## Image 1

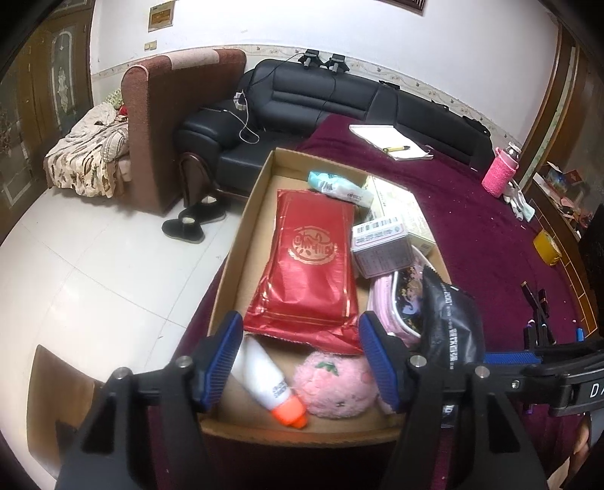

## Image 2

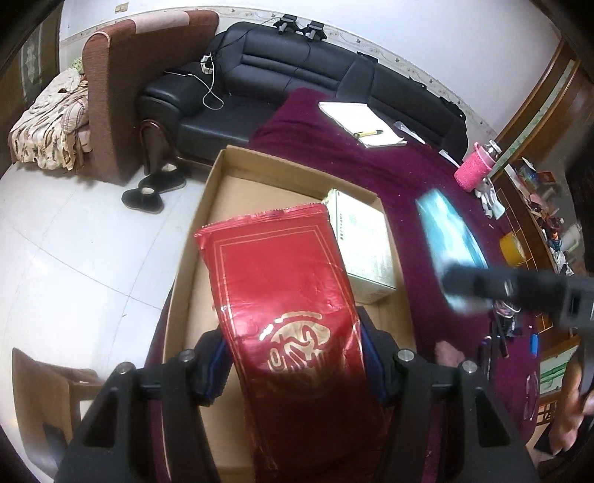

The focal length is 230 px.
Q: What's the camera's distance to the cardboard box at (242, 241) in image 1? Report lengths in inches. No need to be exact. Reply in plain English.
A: About 8 inches from the camera.
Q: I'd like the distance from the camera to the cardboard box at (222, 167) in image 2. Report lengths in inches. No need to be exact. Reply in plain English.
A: 9 inches.
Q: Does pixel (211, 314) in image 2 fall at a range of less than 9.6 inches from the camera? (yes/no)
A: Yes.
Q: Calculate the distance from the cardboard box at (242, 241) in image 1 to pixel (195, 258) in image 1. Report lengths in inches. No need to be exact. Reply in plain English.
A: Around 42 inches, point to point.
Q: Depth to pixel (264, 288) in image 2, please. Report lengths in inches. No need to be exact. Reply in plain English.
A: The camera is 4 inches from pixel (264, 288) in image 2.
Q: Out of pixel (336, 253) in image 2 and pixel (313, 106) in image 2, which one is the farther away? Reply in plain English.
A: Pixel (313, 106) in image 2 is the more distant one.
